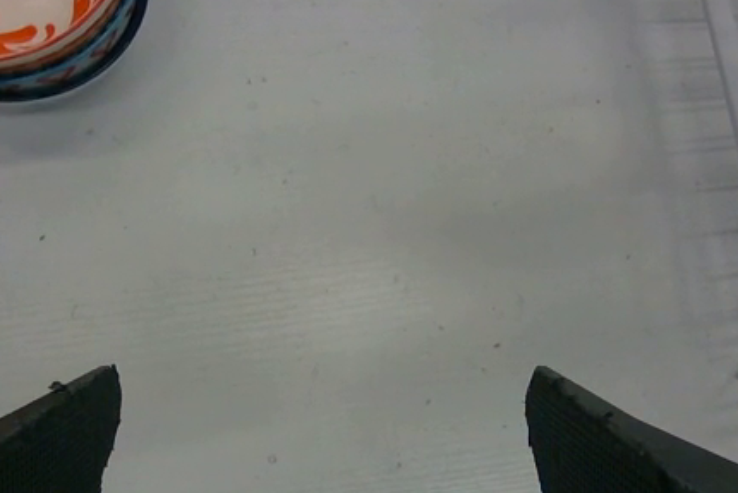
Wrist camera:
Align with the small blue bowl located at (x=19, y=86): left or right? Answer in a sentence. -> To reach the small blue bowl located at (x=19, y=86), the hand has to go left.
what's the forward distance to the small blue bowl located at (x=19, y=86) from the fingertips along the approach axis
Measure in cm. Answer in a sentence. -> In the pointing direction, the distance still to close between the jaws and the small blue bowl located at (x=19, y=86) is 17.3 cm.
